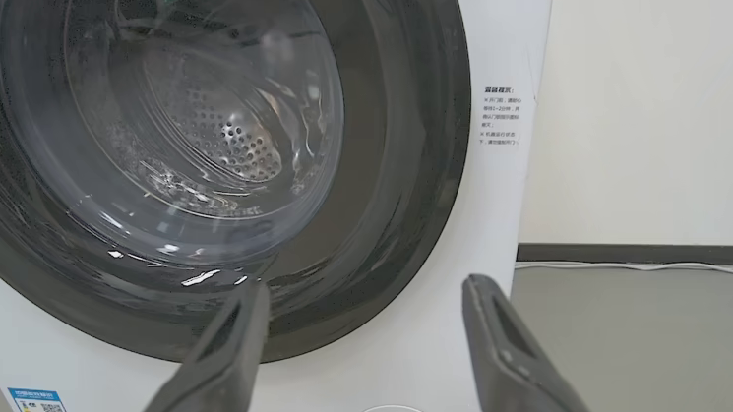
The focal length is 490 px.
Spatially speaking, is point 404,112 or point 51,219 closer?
point 404,112

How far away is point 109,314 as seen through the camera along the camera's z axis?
45.8cm

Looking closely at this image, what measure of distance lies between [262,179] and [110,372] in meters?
0.303

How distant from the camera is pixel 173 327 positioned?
45.6cm

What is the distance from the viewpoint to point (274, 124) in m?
0.431

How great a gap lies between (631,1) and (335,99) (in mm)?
592

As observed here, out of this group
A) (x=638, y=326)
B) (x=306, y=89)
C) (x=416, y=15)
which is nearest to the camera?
(x=416, y=15)

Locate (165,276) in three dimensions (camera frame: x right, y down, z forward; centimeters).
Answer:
(-19.1, 6.8, 45.2)

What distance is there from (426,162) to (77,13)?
12.37 inches

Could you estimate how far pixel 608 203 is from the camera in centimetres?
88.6

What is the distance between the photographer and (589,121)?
0.814 metres

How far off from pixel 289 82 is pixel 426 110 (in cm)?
13.2

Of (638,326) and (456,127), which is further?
(638,326)

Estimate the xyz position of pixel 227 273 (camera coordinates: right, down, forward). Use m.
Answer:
(-0.128, 0.063, 0.438)

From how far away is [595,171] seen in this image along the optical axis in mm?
857

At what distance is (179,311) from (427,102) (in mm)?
303

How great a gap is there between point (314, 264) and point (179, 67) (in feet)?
0.682

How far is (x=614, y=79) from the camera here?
0.776 m

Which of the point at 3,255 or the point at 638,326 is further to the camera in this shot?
the point at 638,326

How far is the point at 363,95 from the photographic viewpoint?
339 millimetres

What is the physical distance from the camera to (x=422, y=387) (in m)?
0.512

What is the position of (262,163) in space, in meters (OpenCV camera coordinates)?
(-0.098, -0.039, 0.447)

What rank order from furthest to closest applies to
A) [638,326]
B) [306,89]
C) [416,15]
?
[638,326] > [306,89] > [416,15]
